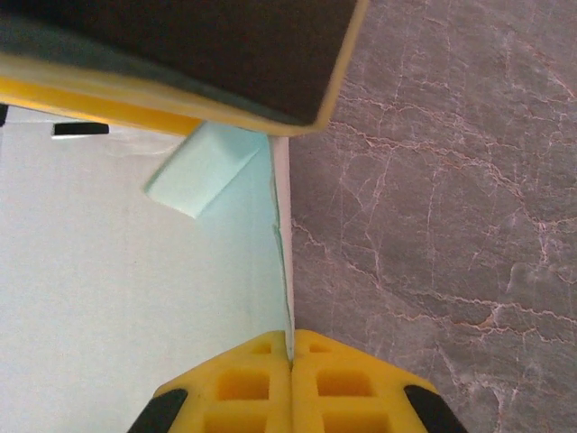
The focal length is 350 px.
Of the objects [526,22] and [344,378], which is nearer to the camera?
[344,378]

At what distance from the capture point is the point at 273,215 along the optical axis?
4.98 inches

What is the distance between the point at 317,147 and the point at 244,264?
6.0cm

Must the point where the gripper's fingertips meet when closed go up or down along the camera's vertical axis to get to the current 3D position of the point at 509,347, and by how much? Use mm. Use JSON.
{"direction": "down", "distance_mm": 19}

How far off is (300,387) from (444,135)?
0.135 metres

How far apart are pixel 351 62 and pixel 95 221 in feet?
0.416

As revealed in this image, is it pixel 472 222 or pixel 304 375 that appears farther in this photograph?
pixel 472 222

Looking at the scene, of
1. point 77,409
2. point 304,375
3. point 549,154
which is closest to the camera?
point 304,375

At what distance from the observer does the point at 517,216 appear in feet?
0.509

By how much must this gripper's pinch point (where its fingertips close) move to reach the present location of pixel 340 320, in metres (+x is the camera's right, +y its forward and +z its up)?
(0.018, 0.042, -0.006)

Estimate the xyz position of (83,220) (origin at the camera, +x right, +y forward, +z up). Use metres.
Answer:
(-0.073, 0.122, -0.002)

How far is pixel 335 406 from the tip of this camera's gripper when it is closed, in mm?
35

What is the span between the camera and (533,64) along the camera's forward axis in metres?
0.176

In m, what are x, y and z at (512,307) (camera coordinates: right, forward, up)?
(0.092, 0.146, -0.039)

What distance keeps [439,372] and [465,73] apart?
0.136 meters

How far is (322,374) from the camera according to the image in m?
0.070

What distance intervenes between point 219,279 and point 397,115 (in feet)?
0.345

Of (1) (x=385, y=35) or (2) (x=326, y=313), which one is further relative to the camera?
(1) (x=385, y=35)

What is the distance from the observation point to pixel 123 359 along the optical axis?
4.58 inches

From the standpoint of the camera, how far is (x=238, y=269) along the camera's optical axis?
0.124 meters

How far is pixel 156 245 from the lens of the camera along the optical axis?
0.402 feet

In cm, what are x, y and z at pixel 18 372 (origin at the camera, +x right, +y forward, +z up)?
(-8.9, 11.3, -5.1)

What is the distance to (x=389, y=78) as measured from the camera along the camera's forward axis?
0.533ft

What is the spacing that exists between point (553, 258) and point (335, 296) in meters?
0.100

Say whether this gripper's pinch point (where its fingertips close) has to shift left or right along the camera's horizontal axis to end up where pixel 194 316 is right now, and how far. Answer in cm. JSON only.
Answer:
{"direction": "left", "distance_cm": 3.4}

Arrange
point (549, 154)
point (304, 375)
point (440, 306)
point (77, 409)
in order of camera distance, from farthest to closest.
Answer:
point (549, 154) > point (440, 306) > point (77, 409) > point (304, 375)

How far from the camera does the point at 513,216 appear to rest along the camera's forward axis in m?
0.155
